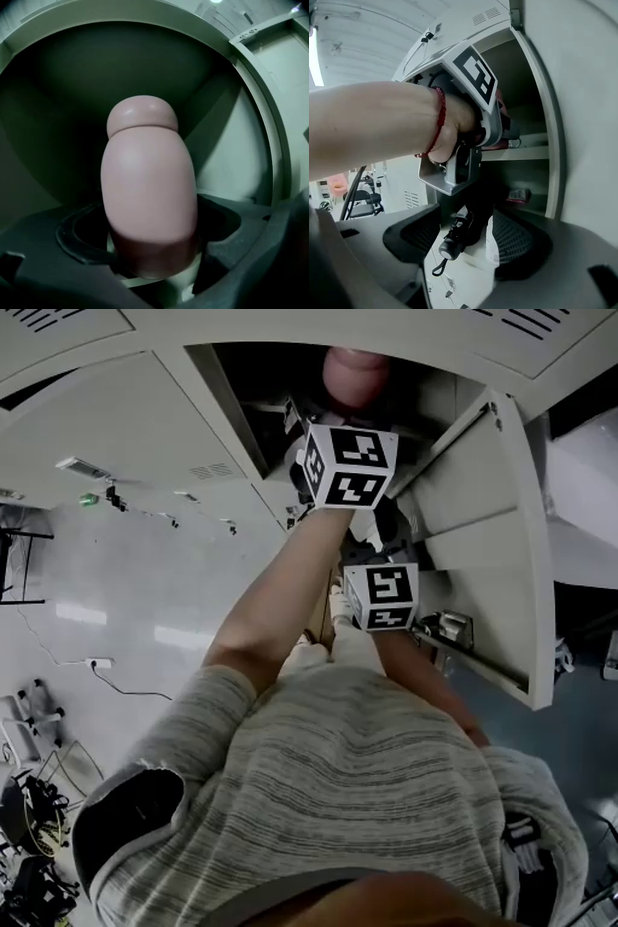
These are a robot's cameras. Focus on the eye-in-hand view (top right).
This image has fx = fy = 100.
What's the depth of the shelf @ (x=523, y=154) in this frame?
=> 0.149 metres.
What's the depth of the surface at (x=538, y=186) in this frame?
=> 0.399 metres.
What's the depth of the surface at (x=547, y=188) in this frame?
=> 0.368 metres.
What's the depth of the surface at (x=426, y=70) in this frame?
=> 0.085 metres.
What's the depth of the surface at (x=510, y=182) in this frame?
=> 0.485 metres.
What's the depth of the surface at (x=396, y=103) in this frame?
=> 0.063 metres.
